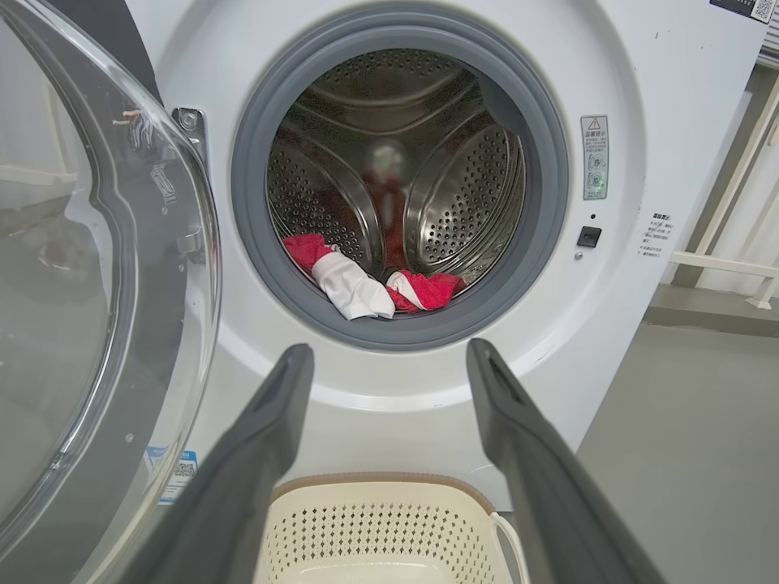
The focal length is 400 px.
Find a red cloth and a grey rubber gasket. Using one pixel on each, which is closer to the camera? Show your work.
Red cloth: pixel (306, 246), depth ≈ 49.0 cm
Grey rubber gasket: pixel (385, 27), depth ≈ 31.0 cm
Compare the depths: 31.0 < 49.0
Answer: grey rubber gasket
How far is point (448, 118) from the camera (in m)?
0.637
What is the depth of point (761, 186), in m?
1.160
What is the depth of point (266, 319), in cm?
42.0
